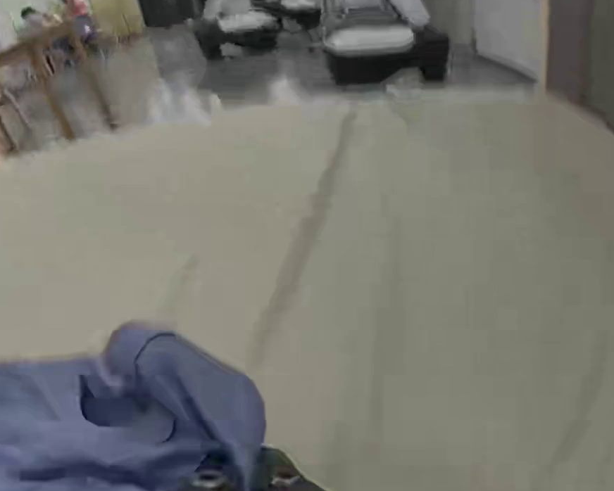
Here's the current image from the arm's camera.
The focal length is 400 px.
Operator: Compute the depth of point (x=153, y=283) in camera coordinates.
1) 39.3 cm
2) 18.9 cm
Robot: 1
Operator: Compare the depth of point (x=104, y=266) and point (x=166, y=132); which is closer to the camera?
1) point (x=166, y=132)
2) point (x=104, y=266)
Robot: 2
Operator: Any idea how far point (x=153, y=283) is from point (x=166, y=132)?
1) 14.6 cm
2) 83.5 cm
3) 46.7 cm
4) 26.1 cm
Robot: 3
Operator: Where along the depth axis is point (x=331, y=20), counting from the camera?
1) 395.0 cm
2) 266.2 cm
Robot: 1
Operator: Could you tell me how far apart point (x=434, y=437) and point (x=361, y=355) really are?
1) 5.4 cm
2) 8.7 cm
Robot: 2
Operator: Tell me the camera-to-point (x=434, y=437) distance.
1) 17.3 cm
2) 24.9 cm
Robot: 2
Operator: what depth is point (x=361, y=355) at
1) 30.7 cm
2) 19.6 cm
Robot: 1
